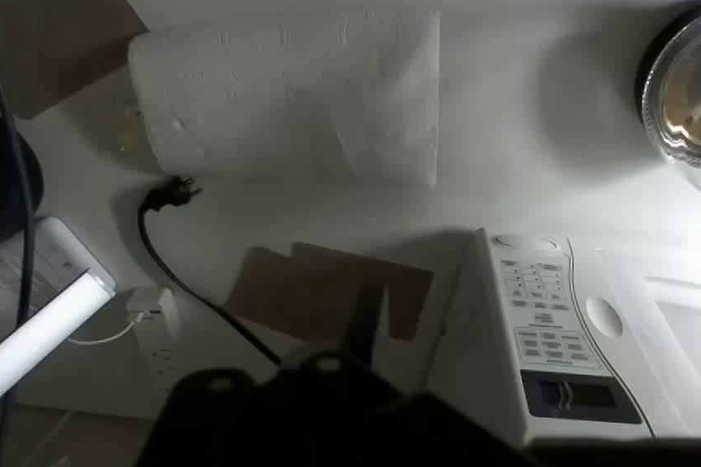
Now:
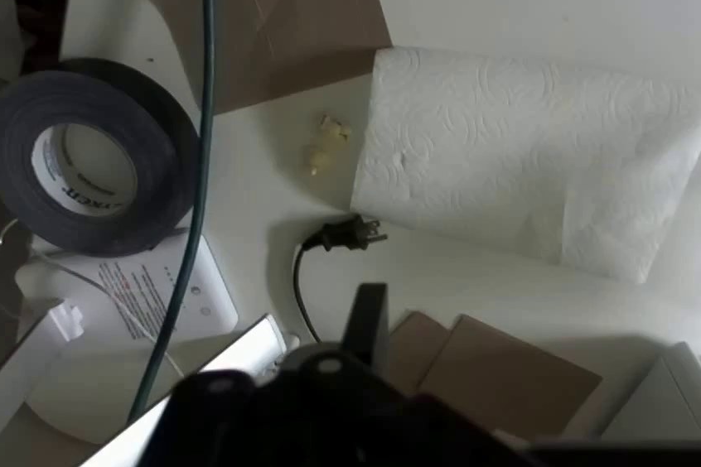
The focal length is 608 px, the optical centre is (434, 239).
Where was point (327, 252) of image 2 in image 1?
[158, 212]
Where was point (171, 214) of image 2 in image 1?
[13, 206]
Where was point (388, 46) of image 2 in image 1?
[143, 32]
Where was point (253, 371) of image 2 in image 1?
[84, 315]
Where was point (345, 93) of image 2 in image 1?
[124, 78]
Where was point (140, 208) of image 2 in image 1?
out of view
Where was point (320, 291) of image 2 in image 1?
[171, 246]
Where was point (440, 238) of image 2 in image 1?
[251, 181]
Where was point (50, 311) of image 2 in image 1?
out of view
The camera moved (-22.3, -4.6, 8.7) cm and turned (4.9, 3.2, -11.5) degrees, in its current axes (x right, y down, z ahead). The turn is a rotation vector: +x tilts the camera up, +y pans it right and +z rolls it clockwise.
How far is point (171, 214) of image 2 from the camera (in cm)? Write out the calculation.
Match in image 1: (13, 206)
Lens distortion: small
With the camera's turn undone = (13, 206) rotated by (-4.9, -3.2, 11.5) degrees = (-25, 168)
Parallax in x = -25 - 171 = -196 px
Pixels from centre = -25 - 434 = -459 px
Depth = (focal length × move right - pixels from centre × move ahead) / parallax = (608 × (-22.3) - (-459) × 8.7) / (-196) = (-13558.4 - (-3993.3)) / (-196) = -9565.1 / (-196) = 48.8 cm
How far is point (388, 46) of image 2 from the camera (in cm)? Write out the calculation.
Match in image 1: (143, 32)
Lens distortion: small
With the camera's turn undone = (143, 32) rotated by (-4.9, -3.2, 11.5) degrees = (152, 27)
Parallax in x = 152 - 388 = -236 px
Pixels from centre = 152 - 434 = -282 px
Depth = (focal length × move right - pixels from centre × move ahead) / parallax = (608 × (-22.3) - (-282) × 8.7) / (-236) = (-13558.4 - (-2453.4)) / (-236) = -11105 / (-236) = 47.1 cm
